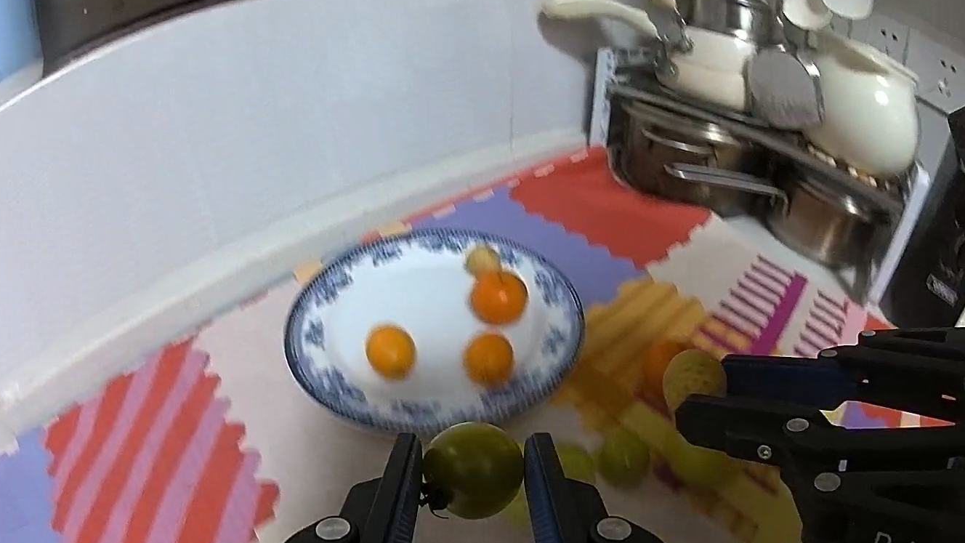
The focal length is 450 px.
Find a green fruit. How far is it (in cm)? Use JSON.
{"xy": [474, 469], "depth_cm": 11.1}
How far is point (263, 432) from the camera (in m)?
0.261
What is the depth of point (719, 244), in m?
0.423
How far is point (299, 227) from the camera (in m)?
0.359
